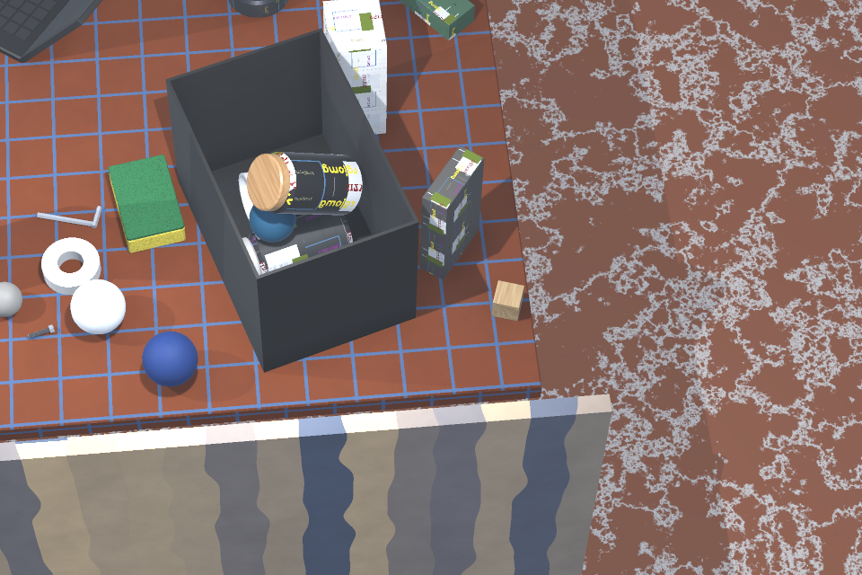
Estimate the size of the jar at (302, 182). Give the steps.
True size ≈ 14.0 cm
Opposite edges: (247, 181), (362, 185)
Size in the image = √((362 - 247)² + (185 - 181)²) = 115 px
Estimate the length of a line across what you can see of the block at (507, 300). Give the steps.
True size ≈ 4.3 cm
Opposite edges: (504, 317), (511, 283)
Size in the image = √((511 - 504)² + (317 - 283)²) = 35 px
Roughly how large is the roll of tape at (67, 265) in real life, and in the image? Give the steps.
True size ≈ 7.2 cm
Opposite edges: (45, 279), (95, 249)
Size in the image = √((95 - 45)² + (279 - 249)²) = 58 px
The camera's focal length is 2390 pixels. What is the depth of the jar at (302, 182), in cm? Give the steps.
Distance from the camera = focal length × true size / size in the image = 2390 × 14.0 / 115 = 291.0 cm
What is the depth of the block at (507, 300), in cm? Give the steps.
Distance from the camera = focal length × true size / size in the image = 2390 × 4.3 / 35 = 293.6 cm
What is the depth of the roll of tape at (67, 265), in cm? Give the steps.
Distance from the camera = focal length × true size / size in the image = 2390 × 7.2 / 58 = 296.7 cm
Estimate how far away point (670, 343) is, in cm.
369.1
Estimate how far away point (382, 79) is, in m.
2.974
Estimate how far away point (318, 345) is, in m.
2.893
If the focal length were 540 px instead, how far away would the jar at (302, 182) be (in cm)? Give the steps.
Distance from the camera = focal length × true size / size in the image = 540 × 14.0 / 115 = 65.7 cm
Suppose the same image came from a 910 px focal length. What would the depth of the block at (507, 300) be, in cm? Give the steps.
Distance from the camera = focal length × true size / size in the image = 910 × 4.3 / 35 = 111.8 cm
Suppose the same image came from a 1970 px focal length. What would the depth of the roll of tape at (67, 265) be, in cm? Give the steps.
Distance from the camera = focal length × true size / size in the image = 1970 × 7.2 / 58 = 244.6 cm
